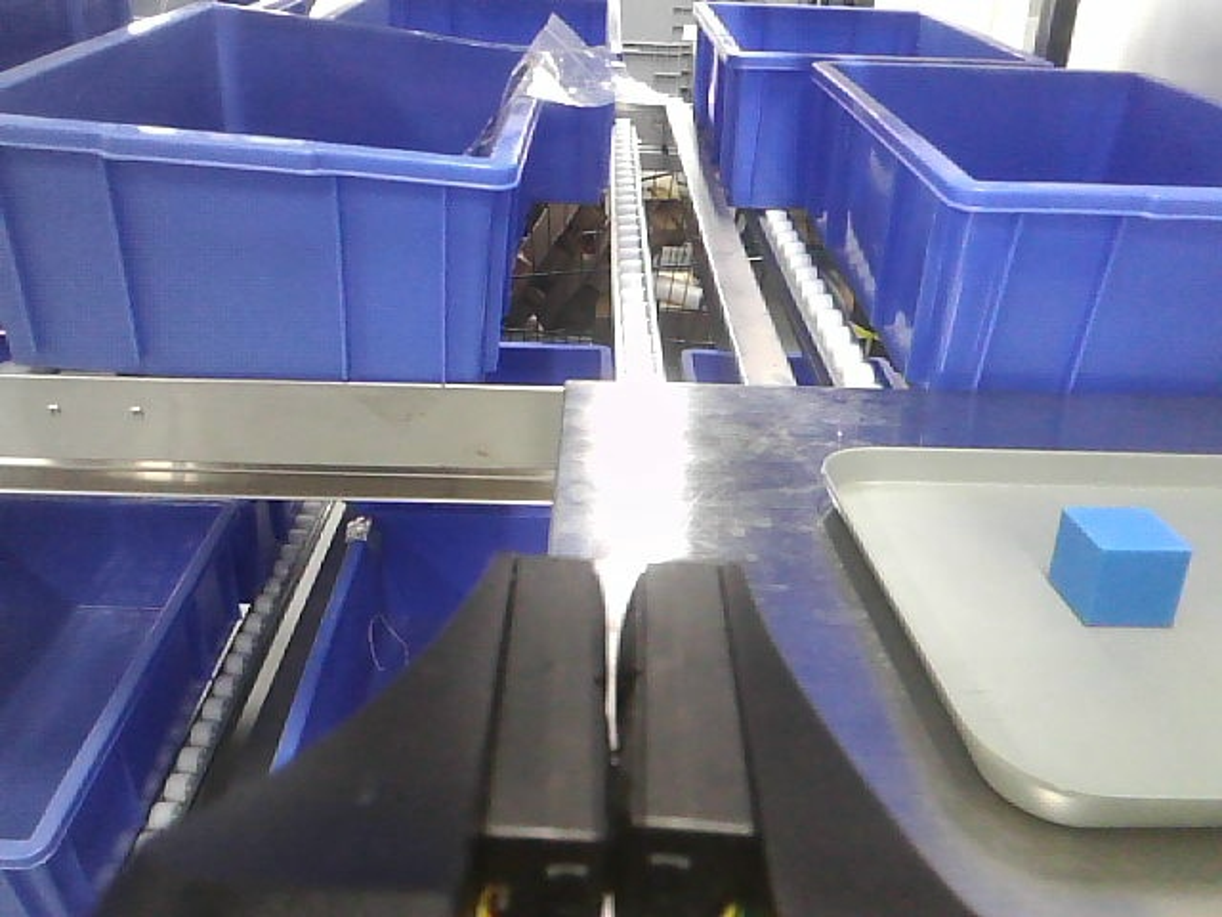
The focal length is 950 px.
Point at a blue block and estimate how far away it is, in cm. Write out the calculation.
Pixel: (1117, 572)
Edges: (1120, 507), (1120, 625)
Size in the image = 625 − 507 = 118 px
Physical size ≈ 4.8 cm
Depth = focal length × physical size ÷ size in the image = 950 × 4.8 ÷ 118 = 38.6 cm
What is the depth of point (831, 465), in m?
0.480
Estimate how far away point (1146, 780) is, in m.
0.304
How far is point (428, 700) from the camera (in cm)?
8.8
